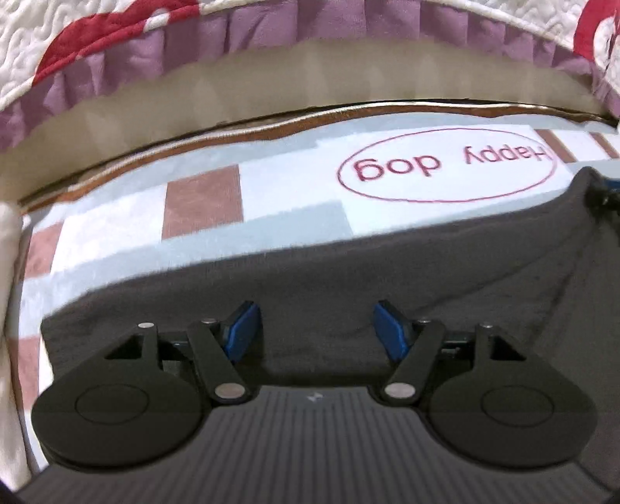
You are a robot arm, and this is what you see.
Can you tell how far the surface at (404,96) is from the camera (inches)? 11.5 in
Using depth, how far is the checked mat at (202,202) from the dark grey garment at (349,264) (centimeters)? 12.8 cm
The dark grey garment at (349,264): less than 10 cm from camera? no
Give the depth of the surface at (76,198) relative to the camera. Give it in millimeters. 232 mm
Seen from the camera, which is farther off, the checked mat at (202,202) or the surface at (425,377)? the checked mat at (202,202)
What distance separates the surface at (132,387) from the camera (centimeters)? 5.5 cm
